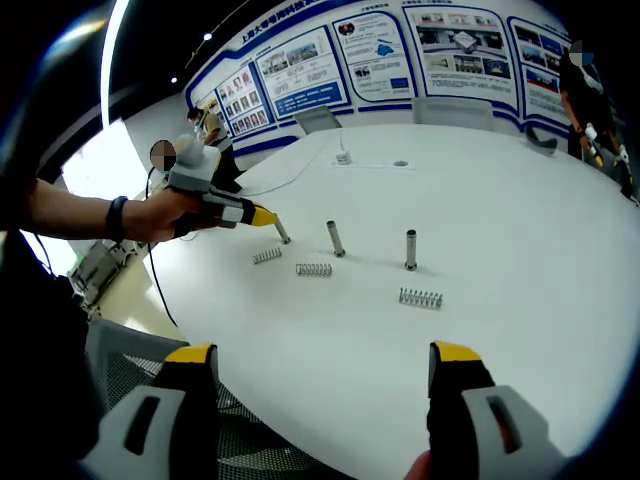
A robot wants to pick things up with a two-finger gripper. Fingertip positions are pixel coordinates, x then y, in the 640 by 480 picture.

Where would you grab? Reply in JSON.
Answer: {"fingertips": [[416, 311], [424, 286]]}

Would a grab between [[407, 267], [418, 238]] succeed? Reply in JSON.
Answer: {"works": true}

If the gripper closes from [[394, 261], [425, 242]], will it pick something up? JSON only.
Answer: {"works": true}

